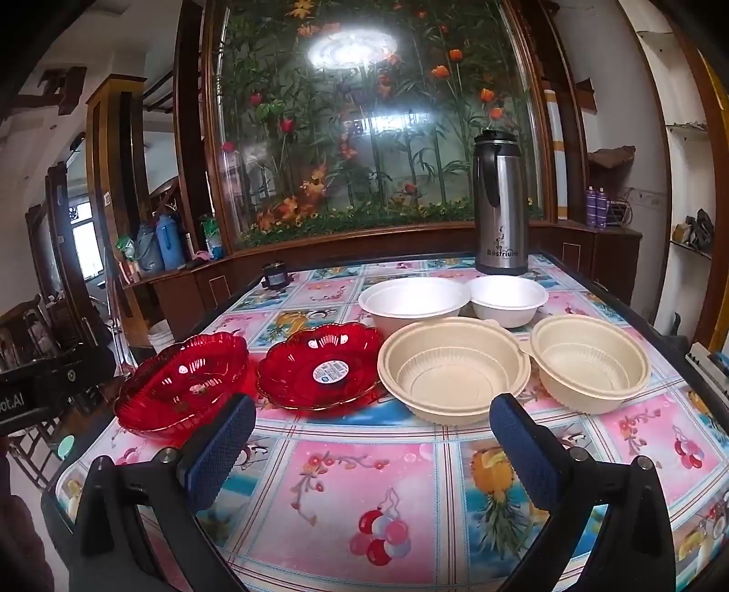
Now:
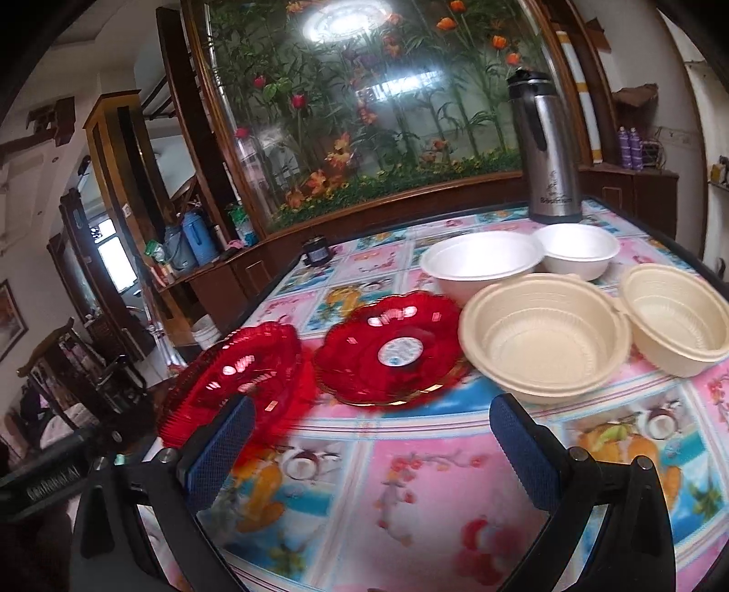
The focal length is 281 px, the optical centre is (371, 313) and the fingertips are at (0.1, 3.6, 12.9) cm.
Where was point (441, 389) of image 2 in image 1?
[358, 405]
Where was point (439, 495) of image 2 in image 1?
[344, 488]
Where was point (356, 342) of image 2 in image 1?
[294, 360]
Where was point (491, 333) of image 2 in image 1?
[408, 364]
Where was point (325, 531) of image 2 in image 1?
[249, 508]
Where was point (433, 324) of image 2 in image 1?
[361, 351]
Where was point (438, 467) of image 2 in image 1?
[346, 466]
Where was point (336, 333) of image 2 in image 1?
[280, 350]
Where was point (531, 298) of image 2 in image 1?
[448, 338]
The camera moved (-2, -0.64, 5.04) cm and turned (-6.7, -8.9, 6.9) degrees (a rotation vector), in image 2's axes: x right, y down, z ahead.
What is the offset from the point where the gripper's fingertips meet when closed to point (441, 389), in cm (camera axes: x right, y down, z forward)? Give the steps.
Same point in image 1: (358, 405)
Lens distortion: too large to triangulate
Estimated depth ≈ 23.0 cm
Right of the camera ≈ 6.0 cm
Down from the camera ≈ 6.6 cm
From the fingertips = (right, down, depth) - fingertips = (6.0, 6.6, 23.0) - (0.1, 3.6, 12.9) = (5.9, 3.0, 10.1) cm
Would the fingertips close on that exact spot? no
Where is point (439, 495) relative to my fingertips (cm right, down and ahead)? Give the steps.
Same point in image 1: (344, 488)
Lens distortion: too large to triangulate
Estimated depth ≈ 15.1 cm
Right of the camera ≈ 4.4 cm
Down from the camera ≈ 11.9 cm
From the fingertips = (right, down, depth) - fingertips = (4.4, 11.9, 15.1) - (0.1, 3.6, 12.9) = (4.3, 8.3, 2.2) cm
Would the fingertips close on that exact spot? no
